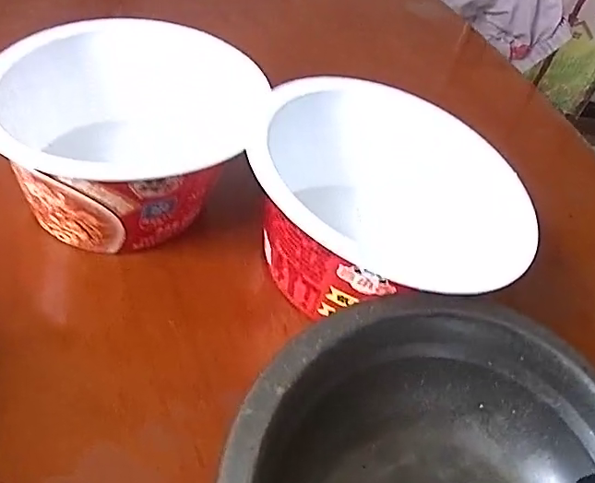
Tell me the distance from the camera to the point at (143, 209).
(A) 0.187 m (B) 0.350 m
(A)

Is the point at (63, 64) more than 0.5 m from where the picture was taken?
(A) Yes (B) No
(B)

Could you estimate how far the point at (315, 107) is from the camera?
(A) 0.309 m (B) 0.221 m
(B)

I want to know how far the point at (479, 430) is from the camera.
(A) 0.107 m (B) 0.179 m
(B)

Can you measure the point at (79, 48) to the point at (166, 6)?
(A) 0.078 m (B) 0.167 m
(B)

